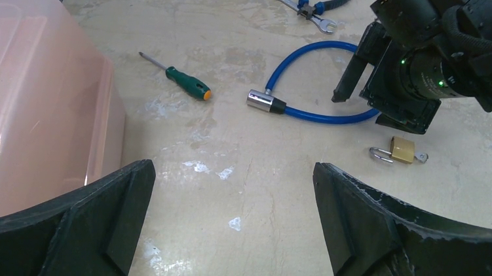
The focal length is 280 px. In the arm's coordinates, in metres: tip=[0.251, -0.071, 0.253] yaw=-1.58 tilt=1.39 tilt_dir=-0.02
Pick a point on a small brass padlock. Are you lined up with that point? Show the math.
Small brass padlock: pixel (402, 153)
Going straight down, the gripper lands at: (233, 239)
Offset right in the image ≈ 0.248 m
Offset up in the image ≈ 0.118 m
Image right, in the arm's axes = (cos(yaw), sin(yaw)) = (cos(-1.58), sin(-1.58)) = (-0.009, -1.000)
Image up, in the arm's axes = (-sin(yaw), cos(yaw)) = (1.000, -0.009)
Move = offset right × image right + offset up × image up = 0.248 × (-0.009, -1.000) + 0.118 × (1.000, -0.009) = (0.116, -0.249) m
Target = tip + move = (0.251, -0.071) + (0.116, -0.249) = (0.367, -0.320) m
Distance to move = √(0.116² + (-0.249)²) = 0.275 m
Lined up (within 0.02 m)? 0.275 ≥ 0.02, so no
